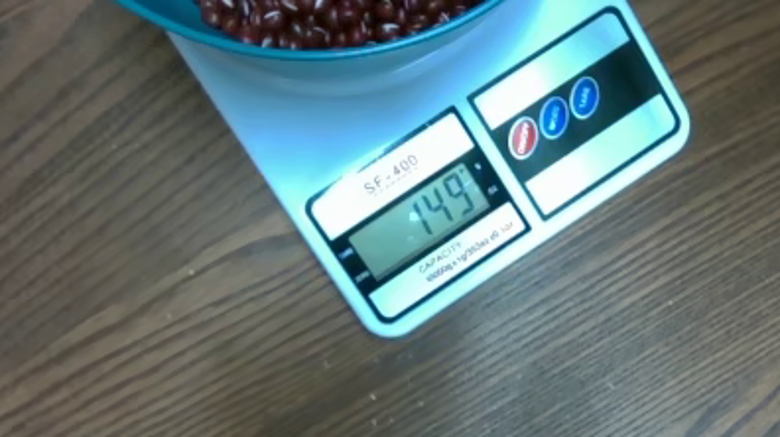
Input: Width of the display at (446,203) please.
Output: About 20 mm
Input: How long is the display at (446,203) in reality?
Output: About 52 mm
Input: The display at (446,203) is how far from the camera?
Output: About 247 mm
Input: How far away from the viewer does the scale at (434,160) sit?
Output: About 243 mm
